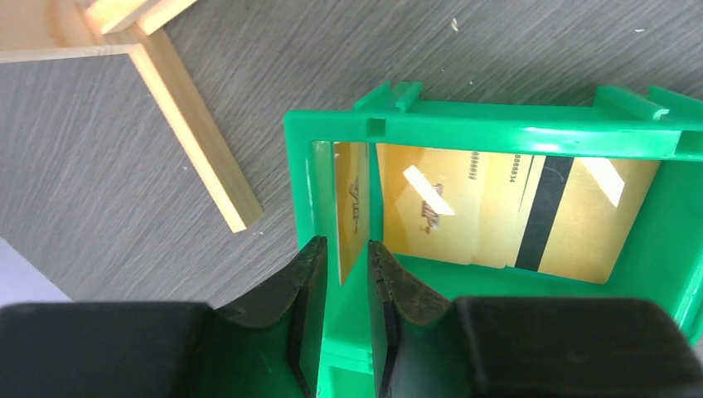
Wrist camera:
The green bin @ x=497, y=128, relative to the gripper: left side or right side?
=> Right.
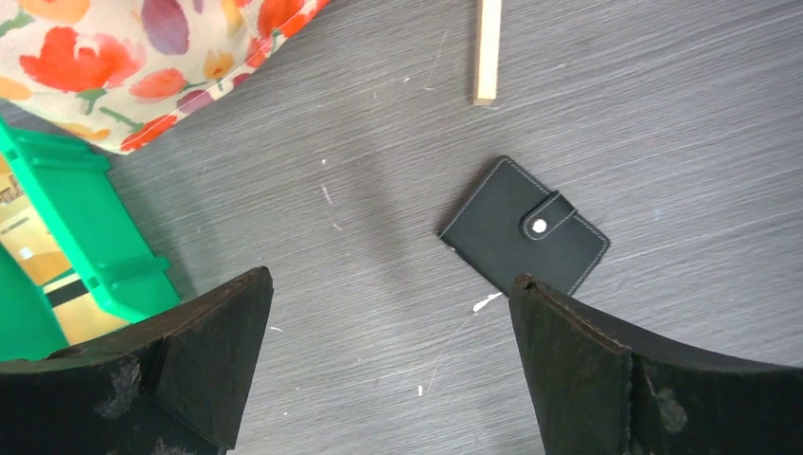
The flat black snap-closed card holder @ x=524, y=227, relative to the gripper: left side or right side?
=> Right.
